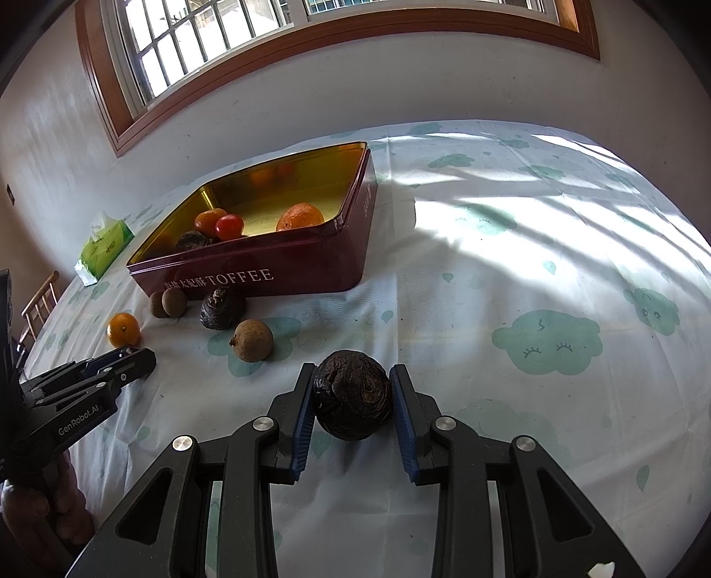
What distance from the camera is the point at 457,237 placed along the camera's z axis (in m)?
0.19

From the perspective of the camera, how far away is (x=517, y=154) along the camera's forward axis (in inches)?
11.45

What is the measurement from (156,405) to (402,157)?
385 millimetres

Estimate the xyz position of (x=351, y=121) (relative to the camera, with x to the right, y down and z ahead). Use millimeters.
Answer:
(-6, -438, 557)

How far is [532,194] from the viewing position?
8.47 inches

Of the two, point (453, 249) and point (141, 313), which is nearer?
point (453, 249)

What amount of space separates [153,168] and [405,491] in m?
1.06

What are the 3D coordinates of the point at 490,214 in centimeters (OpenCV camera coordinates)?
(11.7, -7.5, 20.4)

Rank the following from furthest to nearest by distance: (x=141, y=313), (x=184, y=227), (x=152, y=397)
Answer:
(x=184, y=227)
(x=141, y=313)
(x=152, y=397)

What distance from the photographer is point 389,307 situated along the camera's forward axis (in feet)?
0.53

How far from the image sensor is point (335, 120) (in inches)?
22.02

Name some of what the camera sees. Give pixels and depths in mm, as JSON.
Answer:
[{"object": "wrinkled dark fruit", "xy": [353, 400], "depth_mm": 98}, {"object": "cloud-print cloth", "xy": [510, 276], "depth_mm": 156}]

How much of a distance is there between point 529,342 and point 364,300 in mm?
102

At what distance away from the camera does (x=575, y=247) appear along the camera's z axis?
0.16 meters

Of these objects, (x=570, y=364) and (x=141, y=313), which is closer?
(x=570, y=364)

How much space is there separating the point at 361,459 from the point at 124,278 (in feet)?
1.37

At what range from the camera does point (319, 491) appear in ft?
0.33

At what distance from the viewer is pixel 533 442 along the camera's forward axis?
6.2 cm
